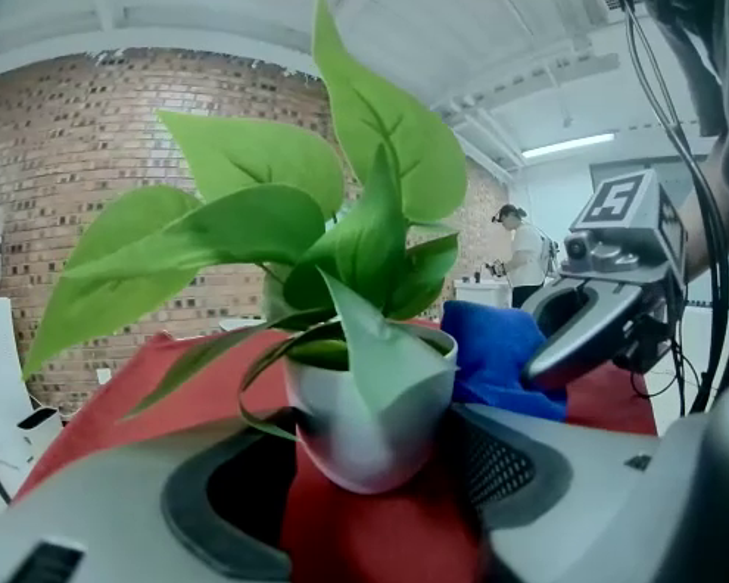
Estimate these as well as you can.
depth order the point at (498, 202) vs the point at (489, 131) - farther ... the point at (498, 202)
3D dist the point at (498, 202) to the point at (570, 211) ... 1.3m
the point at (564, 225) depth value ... 2.9m
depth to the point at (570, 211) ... 2.8m
